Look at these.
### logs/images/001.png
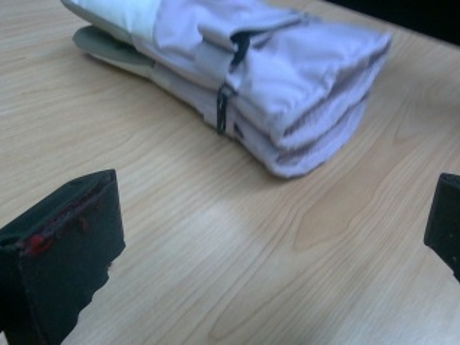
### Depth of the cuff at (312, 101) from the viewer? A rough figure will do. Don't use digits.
One hundred fifty-eight millimetres.

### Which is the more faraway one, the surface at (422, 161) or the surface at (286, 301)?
The surface at (422, 161).

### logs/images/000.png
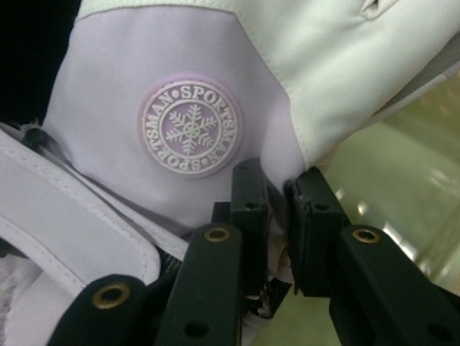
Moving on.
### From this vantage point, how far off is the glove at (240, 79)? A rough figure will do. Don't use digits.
Ninety-one millimetres.

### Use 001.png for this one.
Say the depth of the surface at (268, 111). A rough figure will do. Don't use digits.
One hundred fifty-five millimetres.

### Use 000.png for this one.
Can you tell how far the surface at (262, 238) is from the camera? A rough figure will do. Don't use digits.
Seventy-seven millimetres.

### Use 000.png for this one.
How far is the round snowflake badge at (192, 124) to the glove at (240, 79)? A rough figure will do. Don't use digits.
Nineteen millimetres.

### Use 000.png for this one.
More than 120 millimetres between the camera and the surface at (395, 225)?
Yes.

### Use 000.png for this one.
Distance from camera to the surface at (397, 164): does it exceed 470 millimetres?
No.

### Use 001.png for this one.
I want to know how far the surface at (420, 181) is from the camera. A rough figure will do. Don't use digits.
One hundred ninety-nine millimetres.

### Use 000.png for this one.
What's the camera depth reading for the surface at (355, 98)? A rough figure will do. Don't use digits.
Eighty-eight millimetres.

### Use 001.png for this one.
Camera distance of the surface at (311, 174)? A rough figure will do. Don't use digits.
One hundred ninety-eight millimetres.

